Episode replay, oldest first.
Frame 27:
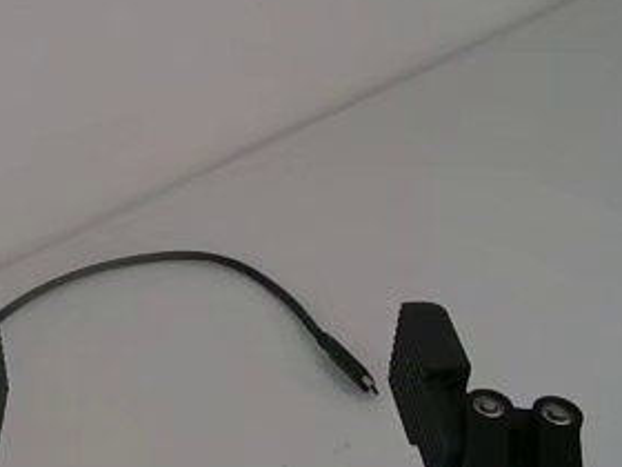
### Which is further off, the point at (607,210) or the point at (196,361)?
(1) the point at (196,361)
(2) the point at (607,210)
(2)

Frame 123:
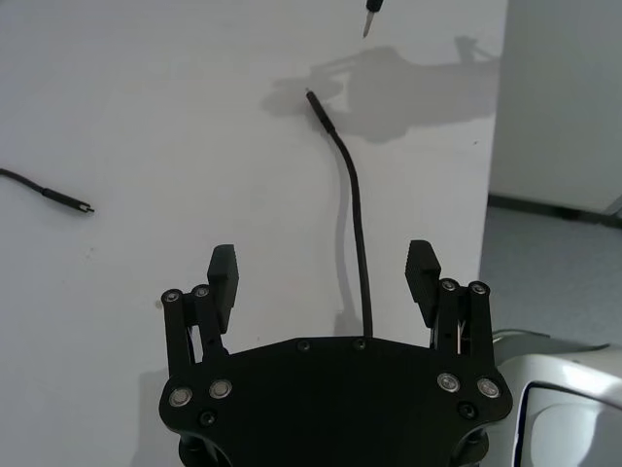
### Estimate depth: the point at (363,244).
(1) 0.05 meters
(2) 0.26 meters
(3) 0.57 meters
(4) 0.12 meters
(2)

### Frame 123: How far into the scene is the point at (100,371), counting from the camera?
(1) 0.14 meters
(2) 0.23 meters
(2)

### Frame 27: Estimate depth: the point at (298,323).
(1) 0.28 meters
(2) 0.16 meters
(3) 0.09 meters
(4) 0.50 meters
(4)

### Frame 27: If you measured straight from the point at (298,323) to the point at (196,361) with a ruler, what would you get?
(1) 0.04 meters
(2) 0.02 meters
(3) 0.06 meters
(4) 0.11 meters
(3)

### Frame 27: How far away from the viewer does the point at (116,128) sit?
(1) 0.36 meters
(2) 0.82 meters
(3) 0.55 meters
(3)

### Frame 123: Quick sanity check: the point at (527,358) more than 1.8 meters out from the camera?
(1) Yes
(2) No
(2)

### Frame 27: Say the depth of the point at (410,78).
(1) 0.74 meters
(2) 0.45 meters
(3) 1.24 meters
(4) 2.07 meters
(1)

